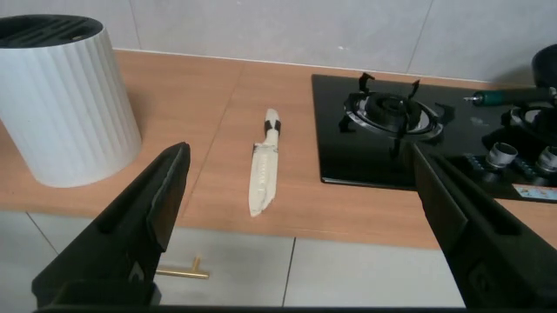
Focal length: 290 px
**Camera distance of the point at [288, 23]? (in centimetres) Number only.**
77.9

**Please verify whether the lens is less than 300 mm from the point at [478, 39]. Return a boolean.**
false

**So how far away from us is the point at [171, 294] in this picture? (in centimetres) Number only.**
55.4

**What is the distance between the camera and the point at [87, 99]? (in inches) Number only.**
13.9

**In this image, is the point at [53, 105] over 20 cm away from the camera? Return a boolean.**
true

